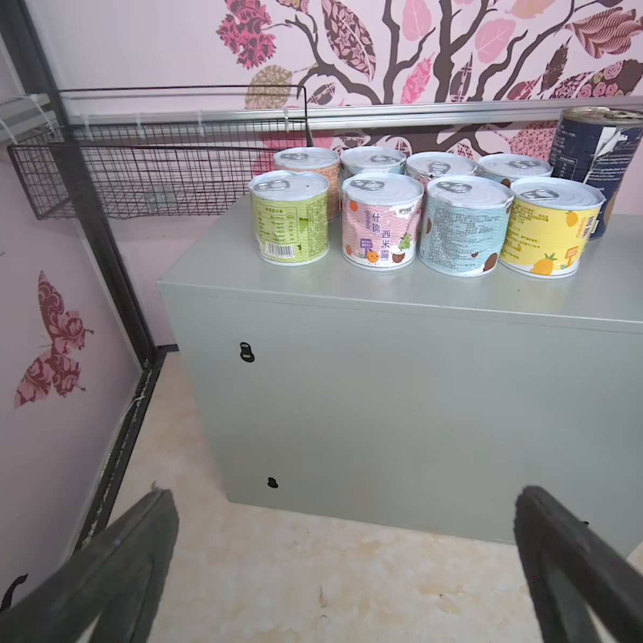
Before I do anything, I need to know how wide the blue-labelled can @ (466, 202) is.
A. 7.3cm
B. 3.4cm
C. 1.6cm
A
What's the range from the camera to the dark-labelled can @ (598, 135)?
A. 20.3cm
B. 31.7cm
B
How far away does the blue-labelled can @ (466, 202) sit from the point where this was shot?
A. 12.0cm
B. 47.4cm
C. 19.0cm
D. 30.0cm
D
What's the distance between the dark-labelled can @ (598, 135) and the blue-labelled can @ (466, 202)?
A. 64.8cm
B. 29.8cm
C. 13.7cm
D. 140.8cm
C
